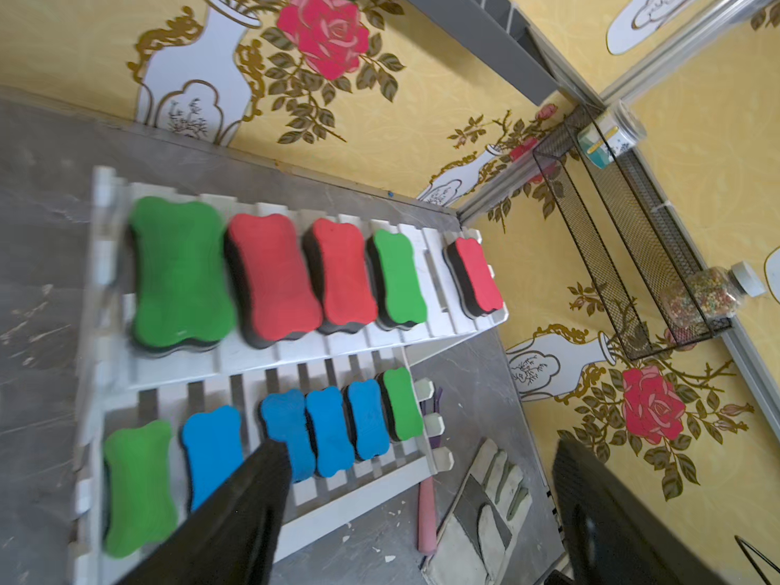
how far r the fingers from the green eraser located at (135, 449)
I need it in inches. No need to be exact.
approx. 10 inches
Please find the distance between the outermost red eraser located at (282, 313) and the gripper's fingertips. I need it in inches. No need to be exact.
approx. 5 inches
